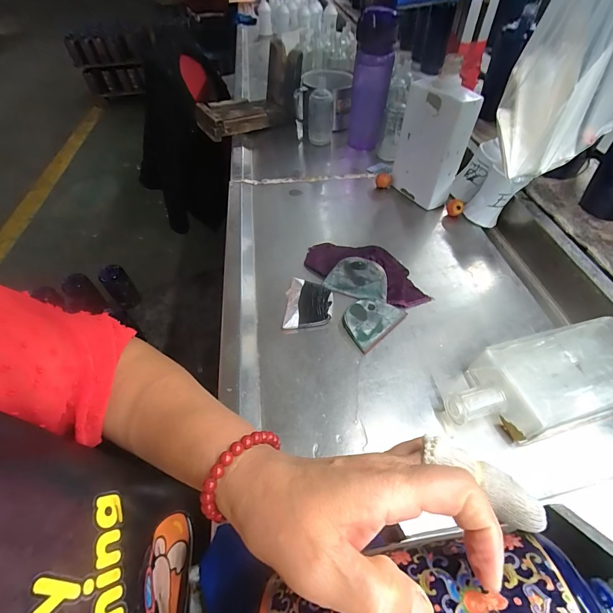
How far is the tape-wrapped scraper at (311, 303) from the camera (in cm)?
43.1
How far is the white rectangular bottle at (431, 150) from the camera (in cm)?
54.1
